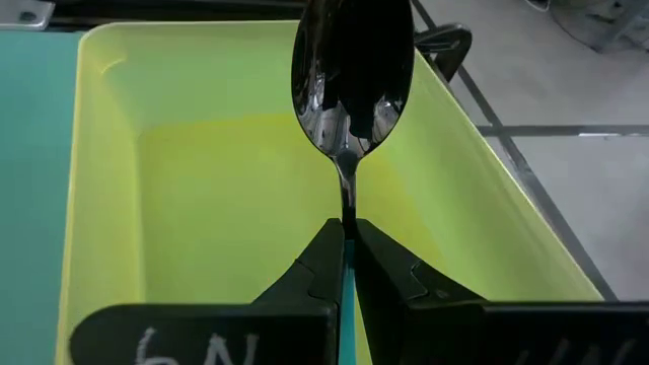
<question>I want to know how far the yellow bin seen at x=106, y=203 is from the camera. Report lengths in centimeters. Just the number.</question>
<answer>14.3</answer>
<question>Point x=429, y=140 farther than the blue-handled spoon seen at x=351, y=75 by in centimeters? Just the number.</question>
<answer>12.0</answer>
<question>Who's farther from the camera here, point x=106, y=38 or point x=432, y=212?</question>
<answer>point x=432, y=212</answer>
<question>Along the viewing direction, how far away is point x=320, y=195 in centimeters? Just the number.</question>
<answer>21.3</answer>
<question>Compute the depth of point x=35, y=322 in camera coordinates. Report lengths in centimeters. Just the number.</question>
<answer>14.6</answer>
